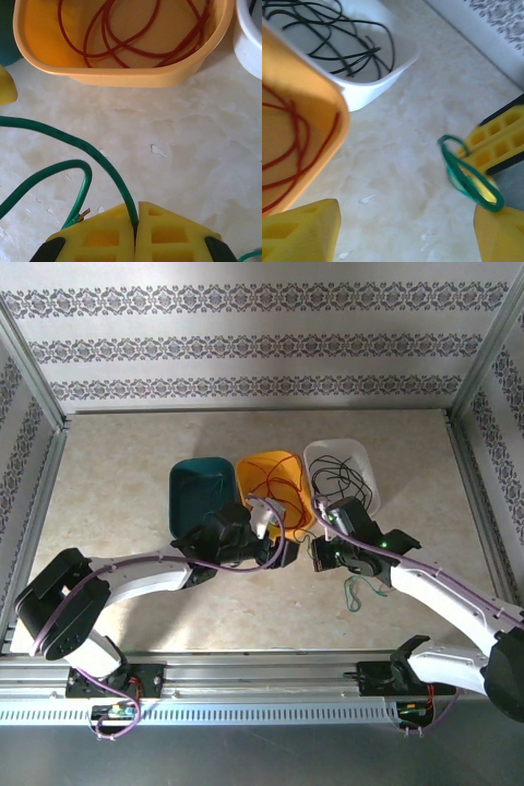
> Sideways distance, fingertips to the orange bin at pixel <316, 109>?
a. 9 centimeters to the left
b. 9 centimeters to the right
a. 9 centimeters to the left
> How far must the jaws travel forward to reach the level of the orange bin at pixel <316, 109>?
a. 27 centimeters
b. 13 centimeters
b. 13 centimeters
